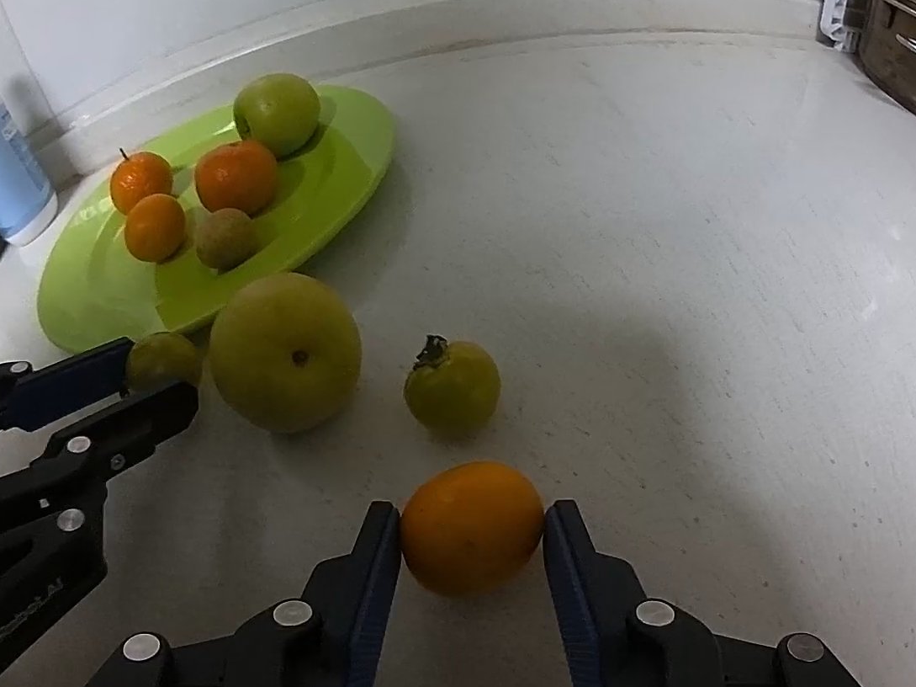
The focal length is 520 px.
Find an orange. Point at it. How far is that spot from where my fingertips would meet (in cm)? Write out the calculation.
Where the fingertips would meet: pixel (475, 519), depth ≈ 12.9 cm
Orange: pixel (471, 527), depth ≈ 10.8 cm
Forward = object depth - fingertip depth = 10.8 - 12.9 = -2.1 cm
Right of the fingertips ≈ -0.1 cm
Down from the fingertips ≈ -0.4 cm
Distance = √(forward² + right² + down²) = √((-2.1)² + (-0.1)² + (-0.4)²) = 2.1 cm
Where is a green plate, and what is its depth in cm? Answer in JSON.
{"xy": [97, 295], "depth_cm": 21.6}
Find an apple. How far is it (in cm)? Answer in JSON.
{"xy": [284, 353], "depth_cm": 13.9}
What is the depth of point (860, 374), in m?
0.156
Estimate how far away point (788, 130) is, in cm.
25.3
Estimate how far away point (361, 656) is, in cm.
7.1
